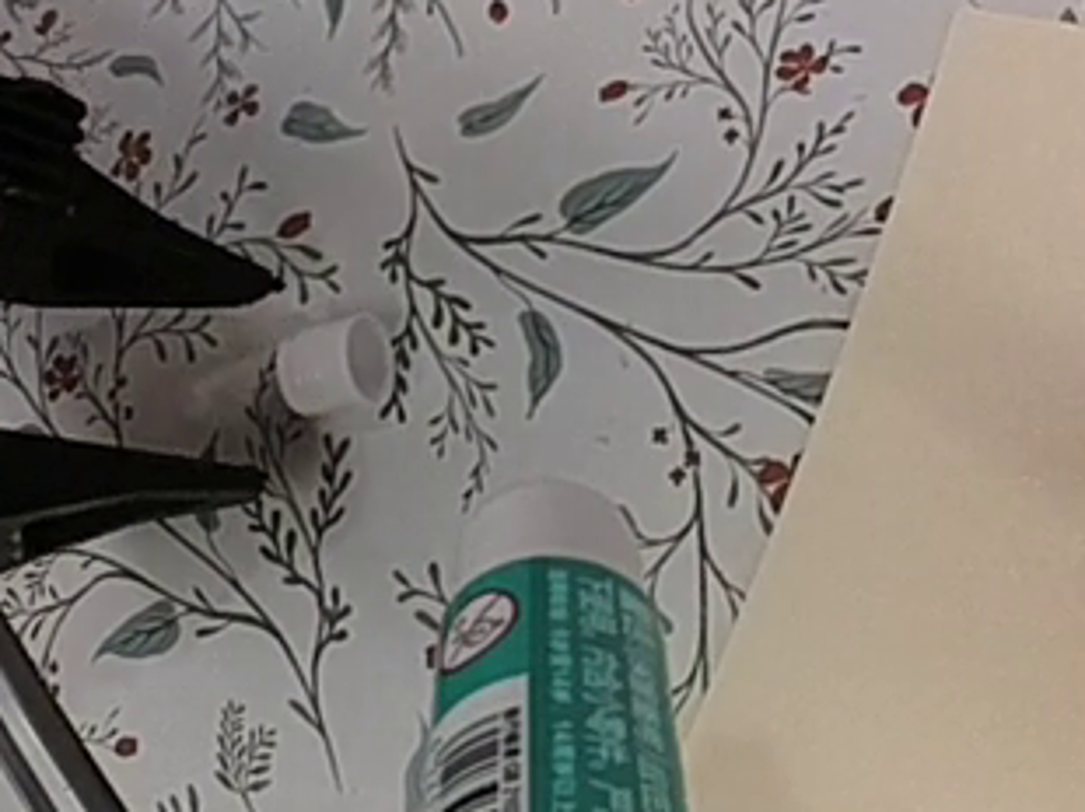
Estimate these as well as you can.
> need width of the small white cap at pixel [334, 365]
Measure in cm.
About 2.9 cm
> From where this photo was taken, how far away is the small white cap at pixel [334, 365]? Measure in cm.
About 28.9 cm
